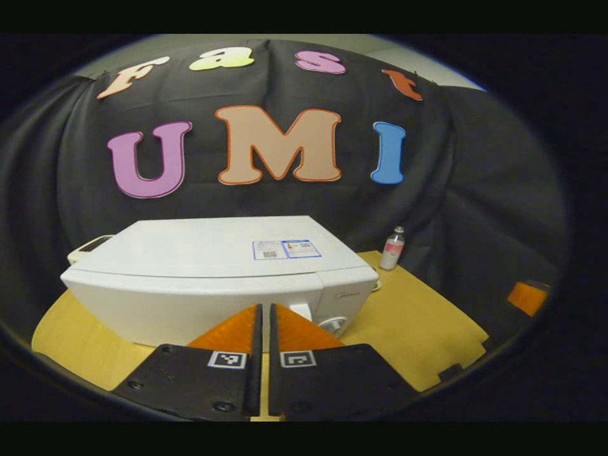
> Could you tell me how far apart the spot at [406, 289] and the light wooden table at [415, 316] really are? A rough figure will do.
13 centimeters
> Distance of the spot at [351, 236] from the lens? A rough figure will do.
69 centimeters
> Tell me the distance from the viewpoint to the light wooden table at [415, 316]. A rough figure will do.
42 centimeters
